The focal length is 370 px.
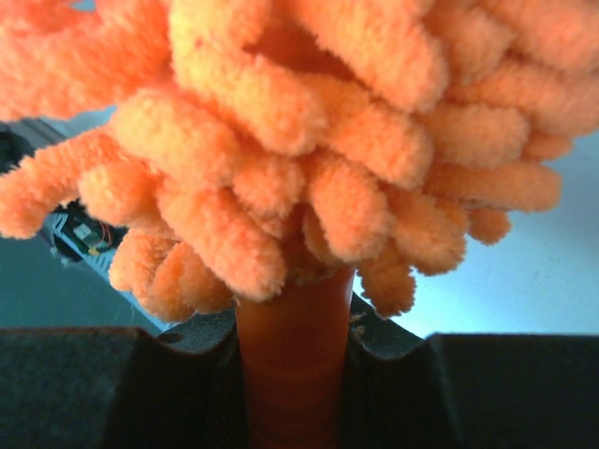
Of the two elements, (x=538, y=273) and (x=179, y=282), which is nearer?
(x=179, y=282)

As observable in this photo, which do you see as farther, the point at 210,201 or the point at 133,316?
the point at 133,316

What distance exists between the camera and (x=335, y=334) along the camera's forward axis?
0.077 metres

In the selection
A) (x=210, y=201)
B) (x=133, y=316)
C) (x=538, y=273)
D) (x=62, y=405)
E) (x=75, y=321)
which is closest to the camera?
(x=62, y=405)

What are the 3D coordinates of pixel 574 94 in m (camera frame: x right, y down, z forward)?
(0.042, -0.021, 0.056)

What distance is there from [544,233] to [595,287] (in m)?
0.053

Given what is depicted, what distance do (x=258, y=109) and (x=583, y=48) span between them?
0.046 m

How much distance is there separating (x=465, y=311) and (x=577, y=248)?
0.319 ft

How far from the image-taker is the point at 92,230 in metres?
0.500

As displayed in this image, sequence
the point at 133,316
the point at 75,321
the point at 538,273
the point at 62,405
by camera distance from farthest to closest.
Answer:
1. the point at 75,321
2. the point at 133,316
3. the point at 538,273
4. the point at 62,405

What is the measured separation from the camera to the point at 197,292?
6.1 cm

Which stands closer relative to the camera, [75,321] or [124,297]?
[124,297]

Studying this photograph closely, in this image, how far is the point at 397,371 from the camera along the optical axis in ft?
0.149

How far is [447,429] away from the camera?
1.30 inches

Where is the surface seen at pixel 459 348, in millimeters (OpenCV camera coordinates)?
(15, 11, 34)

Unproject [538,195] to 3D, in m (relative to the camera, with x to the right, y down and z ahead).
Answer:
(0.042, -0.006, 0.064)

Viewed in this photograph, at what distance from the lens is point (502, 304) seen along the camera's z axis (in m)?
0.306

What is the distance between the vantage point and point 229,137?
0.052m

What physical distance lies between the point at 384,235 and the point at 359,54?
2.6 cm

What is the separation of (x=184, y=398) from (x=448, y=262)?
4.5cm

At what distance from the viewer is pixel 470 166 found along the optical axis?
0.061m

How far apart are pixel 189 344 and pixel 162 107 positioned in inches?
1.75

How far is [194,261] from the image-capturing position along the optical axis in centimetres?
6.2
